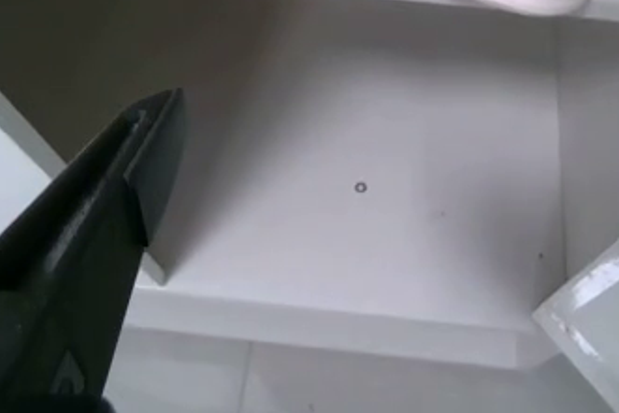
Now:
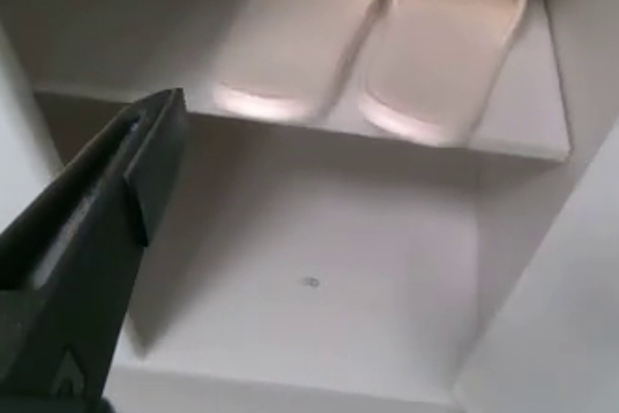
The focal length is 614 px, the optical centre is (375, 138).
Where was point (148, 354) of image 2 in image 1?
[171, 277]
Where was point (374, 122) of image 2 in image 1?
out of view
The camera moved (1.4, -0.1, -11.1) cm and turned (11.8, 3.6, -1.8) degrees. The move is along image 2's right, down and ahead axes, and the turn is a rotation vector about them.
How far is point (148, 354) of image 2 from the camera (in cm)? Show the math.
Match in image 1: (171, 277)
Lens distortion: small
With the camera's turn undone = (171, 277) rotated by (-11.8, -3.6, 1.8) degrees = (104, 416)
Disparity in y = 416 − 354 = 62 px
Pixels from centre = 416 − 138 = 278 px
Depth = (focal length × move down − pixels from centre × move ahead) ÷ disparity = (614 × (-0.1) − 278 × (-11.1)) ÷ 62 = (-61.4 − (-3085.8)) ÷ 62 = 3024.4 ÷ 62 = 48.8 cm
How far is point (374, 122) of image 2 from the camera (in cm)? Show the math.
Match in image 1: out of view, so can't triangulate
Depth by eye ≈ 36.7 cm
